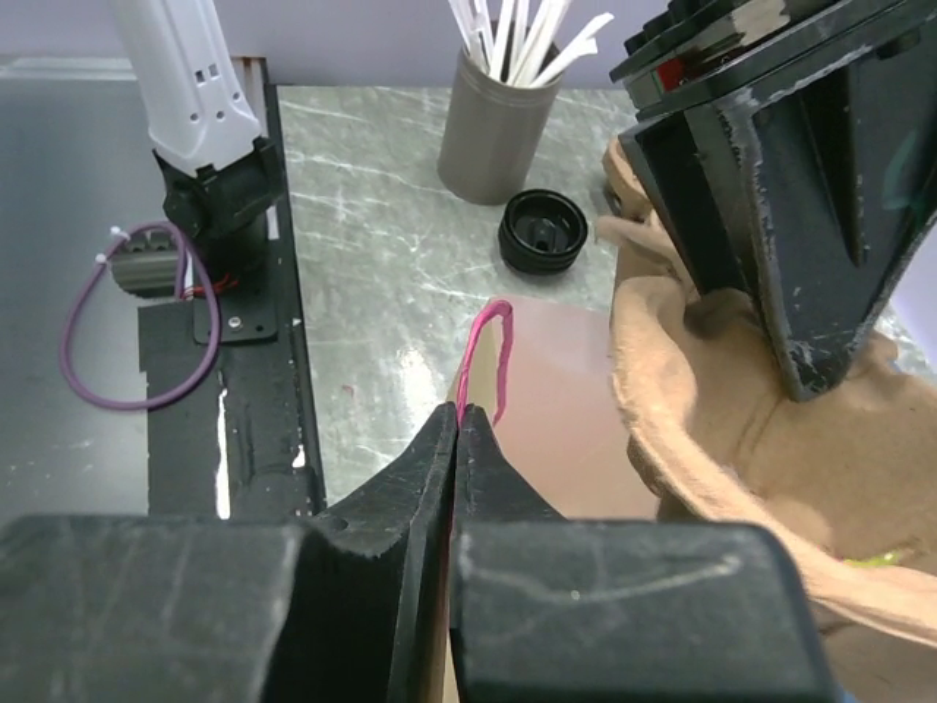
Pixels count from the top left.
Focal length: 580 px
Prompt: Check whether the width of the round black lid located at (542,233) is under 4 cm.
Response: No.

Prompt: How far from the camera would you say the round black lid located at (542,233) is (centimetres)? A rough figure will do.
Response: Along the camera's viewing axis, the round black lid located at (542,233) is 61 cm out.

